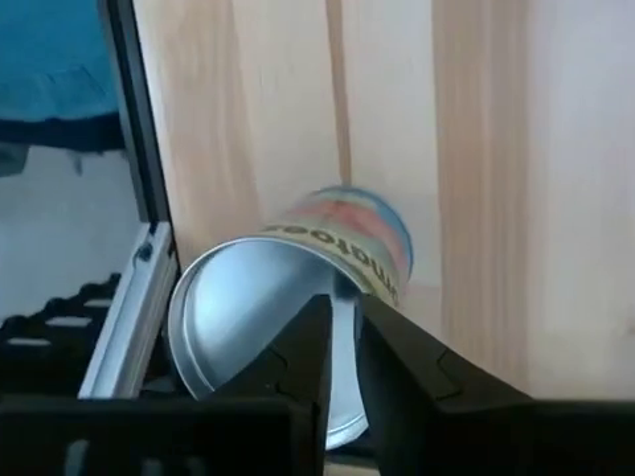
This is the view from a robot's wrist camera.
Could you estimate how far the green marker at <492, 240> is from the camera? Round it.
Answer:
Not in the image.
